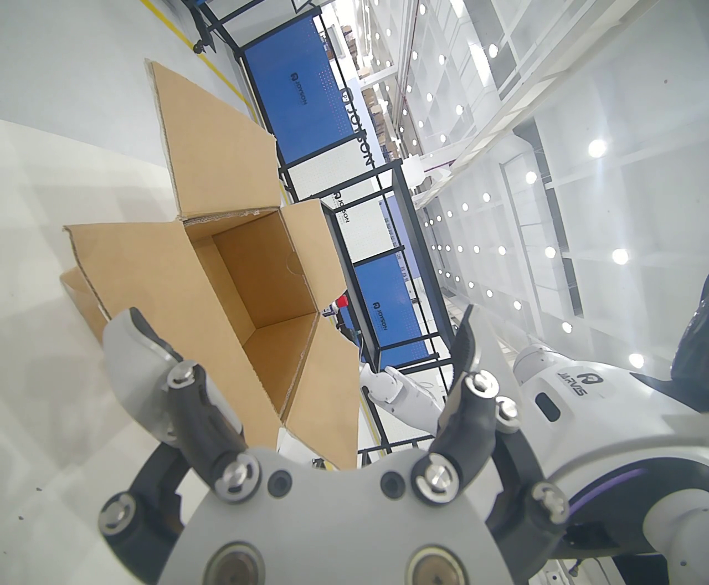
I'd like the distance from the camera to the surface at (457, 266). (in feet) Just the number. 21.0
camera to the surface at (606, 340) distance pls
(in feet) Just the number. 12.6
Is the surface at (589, 291) at a shallower depth than the surface at (232, 203)? no
